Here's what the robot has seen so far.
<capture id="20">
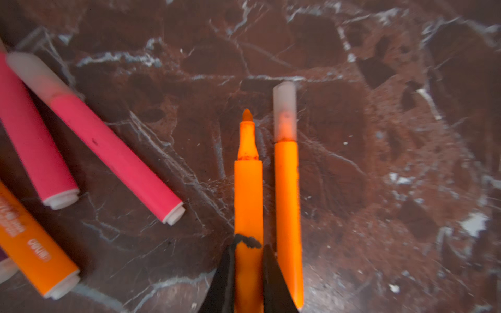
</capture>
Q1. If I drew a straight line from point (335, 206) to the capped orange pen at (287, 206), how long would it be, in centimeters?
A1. 4.1

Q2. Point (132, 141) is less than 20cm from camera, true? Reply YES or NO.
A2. YES

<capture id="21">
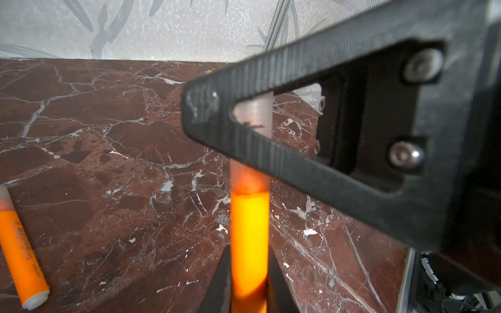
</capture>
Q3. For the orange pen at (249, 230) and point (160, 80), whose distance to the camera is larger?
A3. point (160, 80)

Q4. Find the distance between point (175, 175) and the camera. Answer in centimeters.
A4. 28.3

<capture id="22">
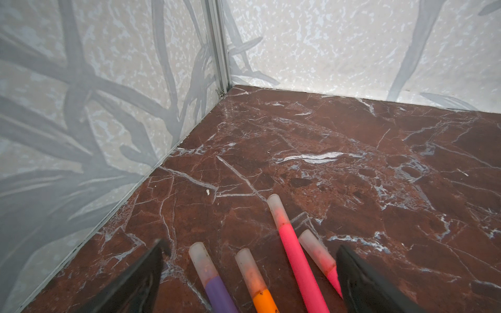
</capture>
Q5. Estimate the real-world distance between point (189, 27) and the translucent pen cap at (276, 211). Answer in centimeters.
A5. 36.7

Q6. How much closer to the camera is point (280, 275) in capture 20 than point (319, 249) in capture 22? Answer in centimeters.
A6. 9.5

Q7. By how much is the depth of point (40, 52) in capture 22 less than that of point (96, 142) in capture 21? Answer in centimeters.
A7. 9.3

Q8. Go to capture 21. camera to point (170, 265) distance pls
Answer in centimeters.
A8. 20.5

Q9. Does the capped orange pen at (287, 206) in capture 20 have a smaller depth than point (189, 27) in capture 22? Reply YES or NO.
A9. YES

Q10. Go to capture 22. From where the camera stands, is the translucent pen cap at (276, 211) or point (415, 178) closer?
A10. translucent pen cap at (276, 211)

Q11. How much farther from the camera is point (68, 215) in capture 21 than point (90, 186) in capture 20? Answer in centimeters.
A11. 9.1

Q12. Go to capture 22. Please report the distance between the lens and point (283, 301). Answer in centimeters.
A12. 14.8

